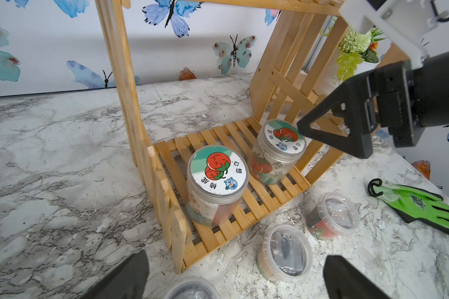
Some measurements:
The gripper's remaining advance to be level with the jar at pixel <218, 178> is 14 centimeters.
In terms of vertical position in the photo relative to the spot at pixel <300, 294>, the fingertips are further up.
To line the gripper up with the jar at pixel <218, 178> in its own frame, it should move 2 centimeters to the left and 5 centimeters down.
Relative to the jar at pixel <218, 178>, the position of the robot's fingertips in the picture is lower.
